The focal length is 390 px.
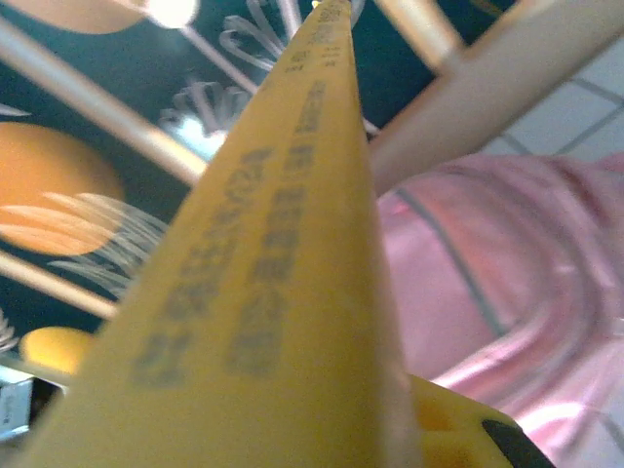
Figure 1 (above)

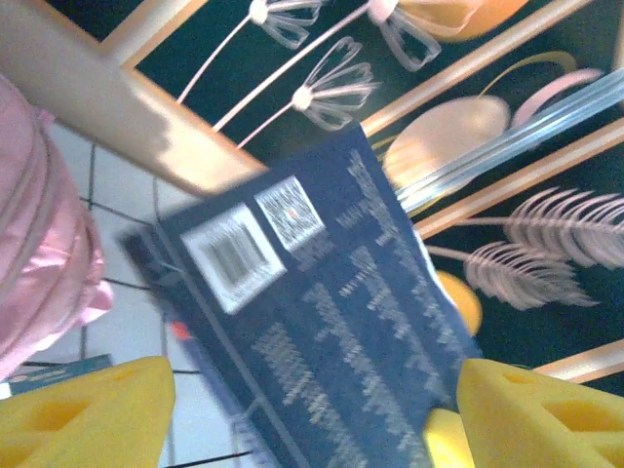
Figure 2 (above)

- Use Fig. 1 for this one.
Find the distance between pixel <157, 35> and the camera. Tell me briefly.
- Close to 45.5 cm.
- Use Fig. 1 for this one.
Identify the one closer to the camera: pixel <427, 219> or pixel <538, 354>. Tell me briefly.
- Going with pixel <538, 354>.
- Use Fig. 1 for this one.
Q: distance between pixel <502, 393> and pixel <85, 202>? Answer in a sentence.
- It comes to 59.7 cm.
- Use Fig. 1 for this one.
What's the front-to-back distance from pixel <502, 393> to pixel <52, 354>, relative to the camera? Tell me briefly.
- Roughly 51.7 cm farther from the camera.
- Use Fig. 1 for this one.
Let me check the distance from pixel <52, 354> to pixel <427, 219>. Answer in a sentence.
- My estimate is 81.7 cm.
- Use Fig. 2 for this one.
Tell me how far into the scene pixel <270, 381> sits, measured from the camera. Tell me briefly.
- About 13.4 cm from the camera.
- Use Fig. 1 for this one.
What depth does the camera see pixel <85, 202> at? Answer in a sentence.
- I'd estimate 58.3 cm.
